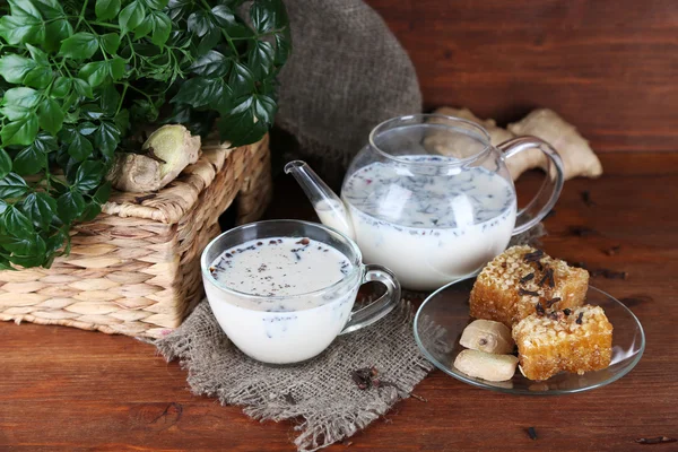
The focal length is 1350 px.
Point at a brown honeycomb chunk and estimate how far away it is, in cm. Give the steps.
Pixel: (526, 286)
Edges: (471, 294), (588, 277)
Apparent size = √((588 - 471)² + (294 - 277)²) = 118 px
Actual size ≈ 7.5 cm
Distance = focal length × actual size / apparent size = 1350 × 7.5 / 118 = 85.8 cm
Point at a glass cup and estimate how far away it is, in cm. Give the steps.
Pixel: (297, 313)
Edges: (207, 297), (399, 297)
Apparent size = 399 - 207 = 192 px
Actual size ≈ 11.8 cm
Distance = focal length × actual size / apparent size = 1350 × 11.8 / 192 = 83.0 cm
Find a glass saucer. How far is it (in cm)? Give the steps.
Pixel: (457, 316)
Edges: (416, 330), (640, 355)
Apparent size = √((640 - 416)² + (355 - 330)²) = 225 px
Actual size ≈ 14.4 cm
Distance = focal length × actual size / apparent size = 1350 × 14.4 / 225 = 86.4 cm
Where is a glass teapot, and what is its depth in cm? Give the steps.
Pixel: (432, 198)
Edges: (314, 205), (561, 189)
Apparent size = √((561 - 314)² + (205 - 189)²) = 248 px
Actual size ≈ 16.6 cm
Distance = focal length × actual size / apparent size = 1350 × 16.6 / 248 = 90.4 cm
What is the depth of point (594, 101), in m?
1.109
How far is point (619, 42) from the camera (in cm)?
108.2
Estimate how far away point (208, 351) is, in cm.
85.7
